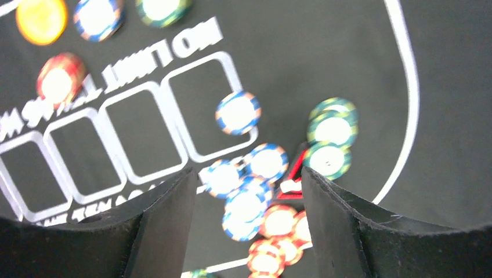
Is the blue-rimmed chip located at <238, 113> small enough across to fit a 60 millimetres opening?
Answer: yes
Across, is the red chip located at <64, 73> bigger than 60 millimetres?
Answer: no
